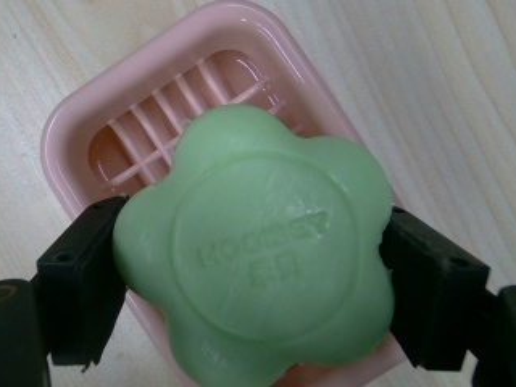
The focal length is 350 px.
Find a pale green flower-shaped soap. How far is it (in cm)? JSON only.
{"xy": [247, 237], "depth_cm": 6.8}
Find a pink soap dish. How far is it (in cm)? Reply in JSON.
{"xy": [226, 60], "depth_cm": 11.2}
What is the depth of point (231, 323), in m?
0.069
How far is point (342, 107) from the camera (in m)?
0.134
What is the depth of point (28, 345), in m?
0.053
